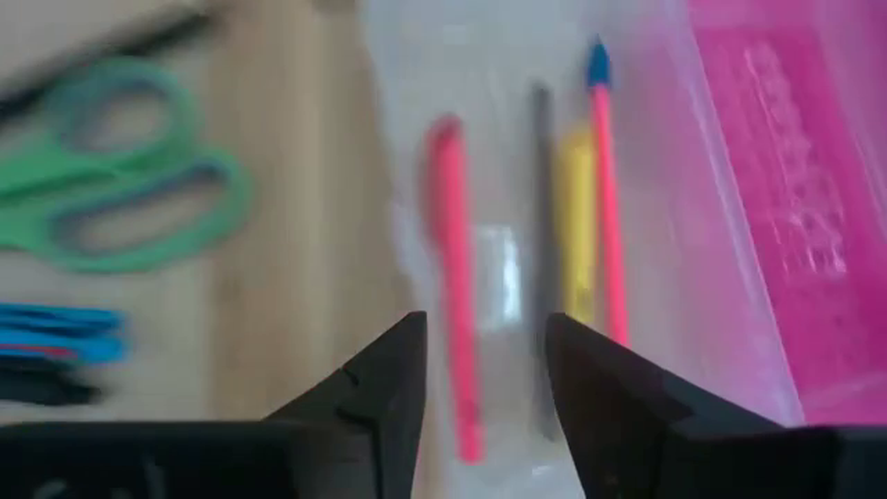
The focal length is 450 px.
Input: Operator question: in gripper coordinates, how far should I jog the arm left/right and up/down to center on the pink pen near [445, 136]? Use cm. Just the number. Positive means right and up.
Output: [-1.0, 3.5]
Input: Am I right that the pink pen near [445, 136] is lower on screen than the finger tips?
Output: no
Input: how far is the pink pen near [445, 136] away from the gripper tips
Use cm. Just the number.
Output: 10.9
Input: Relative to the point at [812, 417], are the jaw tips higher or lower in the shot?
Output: higher
